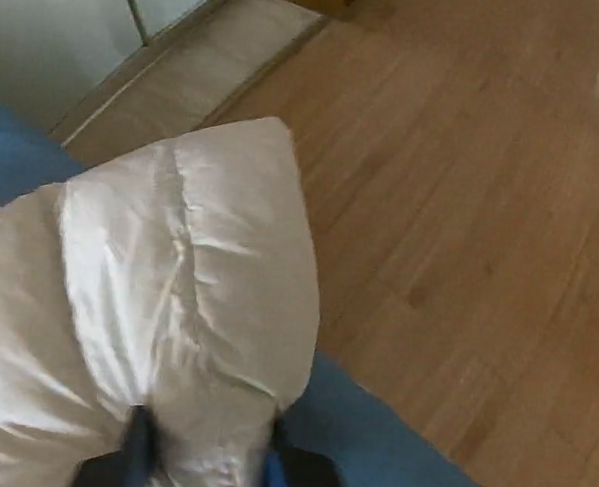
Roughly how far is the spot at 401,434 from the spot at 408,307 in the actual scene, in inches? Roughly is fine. 34 in
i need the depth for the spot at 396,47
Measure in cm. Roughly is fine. 133 cm
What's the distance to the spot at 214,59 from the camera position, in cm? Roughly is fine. 131 cm
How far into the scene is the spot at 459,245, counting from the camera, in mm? 1064 mm
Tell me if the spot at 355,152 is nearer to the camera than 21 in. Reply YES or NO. NO
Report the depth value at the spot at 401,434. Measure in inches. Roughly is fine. 6 in
